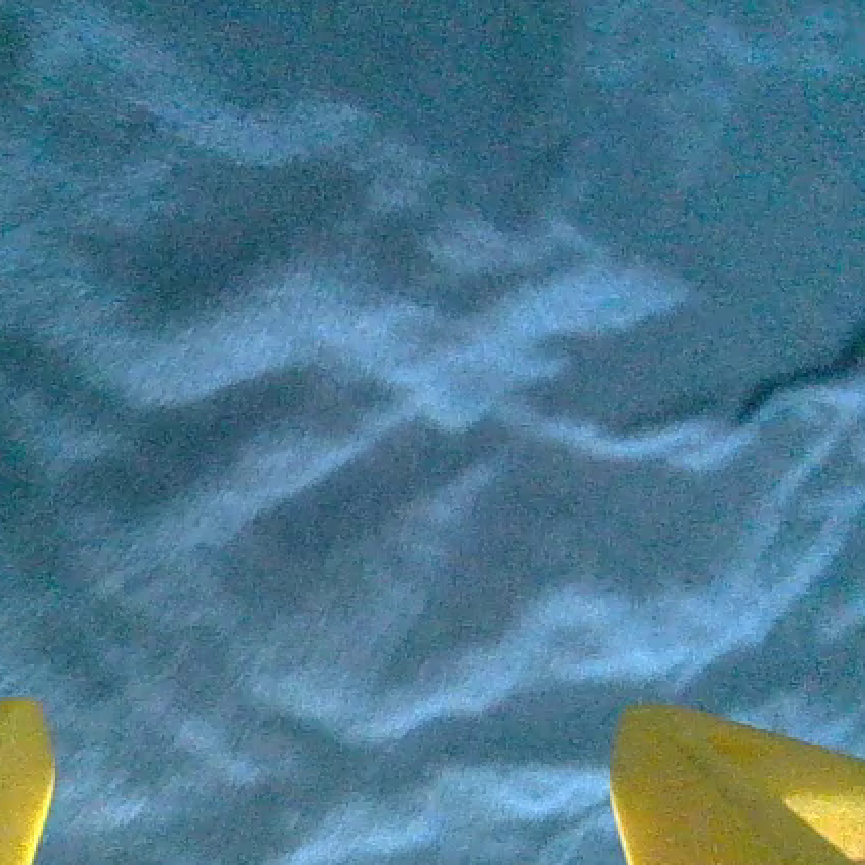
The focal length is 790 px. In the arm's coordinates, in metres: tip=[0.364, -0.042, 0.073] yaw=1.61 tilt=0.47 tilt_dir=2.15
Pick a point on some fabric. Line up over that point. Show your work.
Fabric: at (347, 381)
Spot straight below the gripper: (201, 569)
Gap right in the image ≈ 0.028 m
Gap up in the image ≈ 0.033 m
Image right, in the arm's axes = (cos(yaw), sin(yaw)) = (cos(1.61), sin(1.61)) = (-0.039, 0.999)
Image up, in the arm's axes = (-sin(yaw), cos(yaw)) = (-0.999, -0.039)
Move = gap right · image right + gap up · image up = 0.028 · (-0.039, 0.999) + 0.033 · (-0.999, -0.039) = (-0.034, 0.027) m
Goal = tip + move = (0.364, -0.042) + (-0.034, 0.027) = (0.330, -0.015) m
Distance to move = √((-0.034)² + 0.027²) = 0.043 m
Lined up before moving (within 0.02 m)? 0.043 ≥ 0.02, so no
